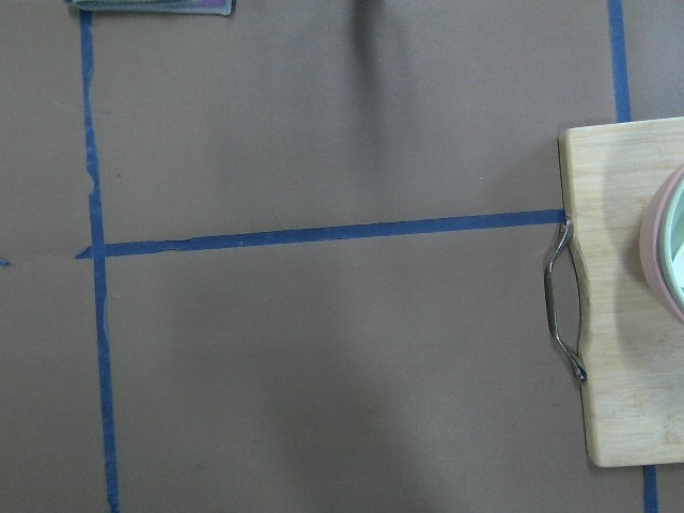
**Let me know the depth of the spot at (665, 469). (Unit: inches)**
14.0 inches

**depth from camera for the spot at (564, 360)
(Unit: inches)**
14.2 inches

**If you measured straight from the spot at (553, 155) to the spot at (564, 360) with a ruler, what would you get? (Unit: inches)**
5.9 inches

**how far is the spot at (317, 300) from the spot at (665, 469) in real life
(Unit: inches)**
11.0 inches

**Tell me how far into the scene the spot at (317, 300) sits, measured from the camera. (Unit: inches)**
14.7 inches

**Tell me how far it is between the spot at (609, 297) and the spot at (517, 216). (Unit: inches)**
3.3 inches

